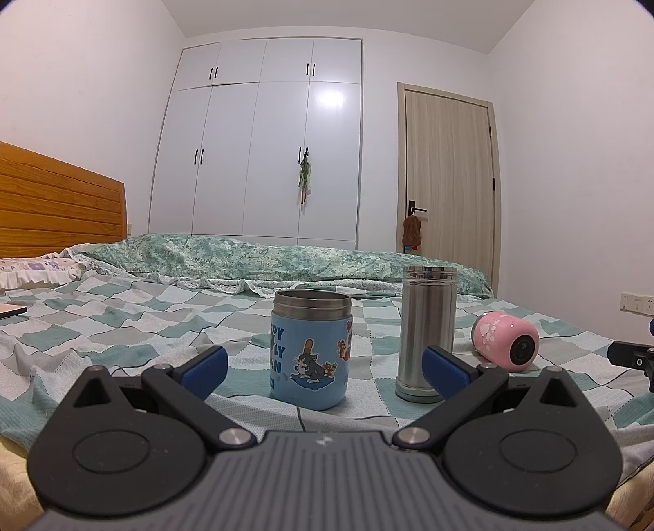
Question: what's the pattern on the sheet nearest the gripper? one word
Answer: Checkered

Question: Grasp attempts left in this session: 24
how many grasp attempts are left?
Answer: There are 24 grasp attempts left in this session.

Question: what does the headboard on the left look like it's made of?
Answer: Varnished wood

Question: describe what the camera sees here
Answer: A black two-fingered gripper faces a bed with a few drink containers on it, with a wardrobe and a closed door behind.

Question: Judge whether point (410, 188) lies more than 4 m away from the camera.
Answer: no

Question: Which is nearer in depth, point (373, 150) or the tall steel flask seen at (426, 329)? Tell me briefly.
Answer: That would be the tall steel flask seen at (426, 329).

